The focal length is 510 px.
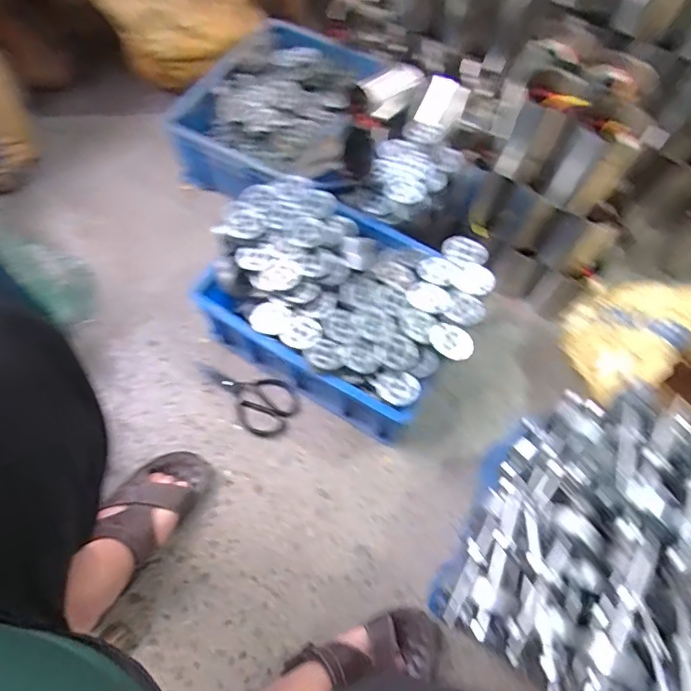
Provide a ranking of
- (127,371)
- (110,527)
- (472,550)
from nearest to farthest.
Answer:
(472,550) → (110,527) → (127,371)

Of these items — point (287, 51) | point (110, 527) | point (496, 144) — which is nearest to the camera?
point (110, 527)

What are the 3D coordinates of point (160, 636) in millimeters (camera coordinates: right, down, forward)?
(-265, 416, 735)

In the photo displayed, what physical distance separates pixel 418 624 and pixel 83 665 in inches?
19.50

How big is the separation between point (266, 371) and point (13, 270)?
53.5 cm

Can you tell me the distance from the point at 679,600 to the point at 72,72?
1.37m

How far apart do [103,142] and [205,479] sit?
2.718 feet

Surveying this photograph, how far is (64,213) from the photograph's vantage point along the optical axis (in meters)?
1.05

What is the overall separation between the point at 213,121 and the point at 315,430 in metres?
0.65

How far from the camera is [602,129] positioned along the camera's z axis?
2.405ft

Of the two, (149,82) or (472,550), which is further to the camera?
(149,82)

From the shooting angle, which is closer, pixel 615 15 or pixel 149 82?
pixel 615 15

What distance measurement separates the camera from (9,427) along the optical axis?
17.08 inches

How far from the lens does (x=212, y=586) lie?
0.76m

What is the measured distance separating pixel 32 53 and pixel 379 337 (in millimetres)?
945

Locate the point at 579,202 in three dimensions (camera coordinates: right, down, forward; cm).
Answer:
(35.8, -22.0, 78.5)

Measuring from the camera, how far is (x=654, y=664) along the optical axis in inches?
18.55

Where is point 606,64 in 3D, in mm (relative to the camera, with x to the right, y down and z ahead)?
(396, -428, 780)

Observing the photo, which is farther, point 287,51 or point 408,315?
point 287,51

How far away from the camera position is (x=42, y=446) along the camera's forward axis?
0.46 metres

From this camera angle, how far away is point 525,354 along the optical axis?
981 mm

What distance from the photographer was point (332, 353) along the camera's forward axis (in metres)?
0.77

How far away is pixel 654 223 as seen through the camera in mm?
1064
